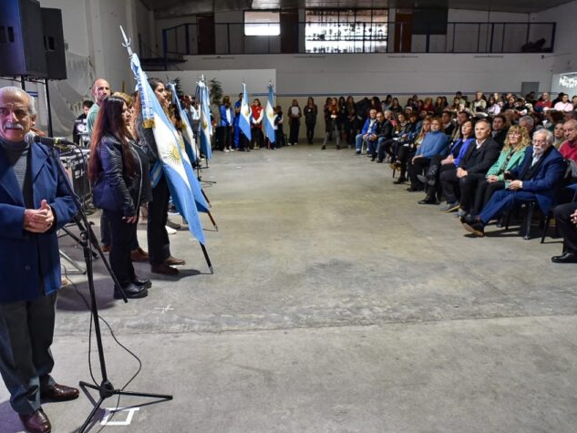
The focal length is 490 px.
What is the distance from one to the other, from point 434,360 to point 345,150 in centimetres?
1109

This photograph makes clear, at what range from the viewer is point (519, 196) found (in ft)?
16.3

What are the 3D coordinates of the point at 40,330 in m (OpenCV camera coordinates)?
(-1.11, 0.51, 2.15)

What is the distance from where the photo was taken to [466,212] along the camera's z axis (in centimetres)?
581

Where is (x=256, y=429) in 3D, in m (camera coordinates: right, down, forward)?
(-0.14, 0.92, 2.12)

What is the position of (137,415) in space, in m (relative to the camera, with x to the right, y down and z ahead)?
(-0.69, 0.90, 2.21)

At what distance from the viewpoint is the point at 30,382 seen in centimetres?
210

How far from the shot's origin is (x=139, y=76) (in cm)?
348

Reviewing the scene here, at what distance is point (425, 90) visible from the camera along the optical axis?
17.5m

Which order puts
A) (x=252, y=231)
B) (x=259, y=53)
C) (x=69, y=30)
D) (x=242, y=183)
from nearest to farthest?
(x=252, y=231) → (x=242, y=183) → (x=69, y=30) → (x=259, y=53)

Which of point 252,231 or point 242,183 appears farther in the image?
point 242,183

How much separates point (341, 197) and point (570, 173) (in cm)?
294

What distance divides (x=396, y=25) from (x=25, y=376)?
62.0ft

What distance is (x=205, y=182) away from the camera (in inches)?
328

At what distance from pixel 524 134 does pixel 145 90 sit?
3.98 m

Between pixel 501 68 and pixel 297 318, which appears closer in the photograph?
pixel 297 318

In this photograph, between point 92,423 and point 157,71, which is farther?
point 157,71

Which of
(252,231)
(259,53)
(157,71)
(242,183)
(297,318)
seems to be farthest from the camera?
(259,53)

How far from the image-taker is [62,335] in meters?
2.95

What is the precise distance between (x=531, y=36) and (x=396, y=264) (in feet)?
59.9

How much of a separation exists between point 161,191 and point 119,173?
27.1 inches

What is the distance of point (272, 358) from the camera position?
270 cm

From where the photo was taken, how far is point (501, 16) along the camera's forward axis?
19.2 metres
